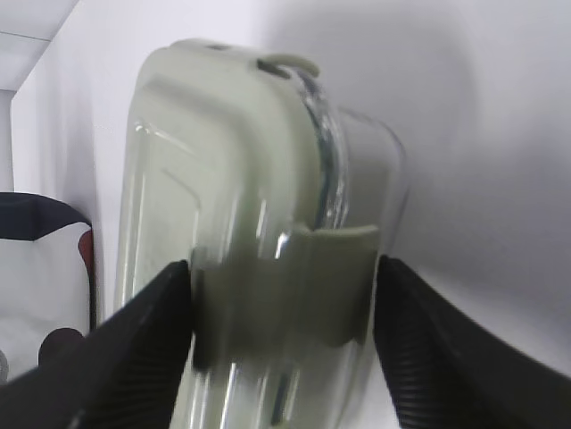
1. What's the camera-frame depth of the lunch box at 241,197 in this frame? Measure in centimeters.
10.0 centimeters
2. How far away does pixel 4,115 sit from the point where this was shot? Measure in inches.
33.3 inches
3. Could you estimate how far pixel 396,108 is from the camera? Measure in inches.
6.1 inches
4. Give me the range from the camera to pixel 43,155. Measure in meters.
0.616 meters
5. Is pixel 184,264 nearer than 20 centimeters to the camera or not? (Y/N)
Y
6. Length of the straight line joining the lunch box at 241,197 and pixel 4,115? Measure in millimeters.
929 millimeters
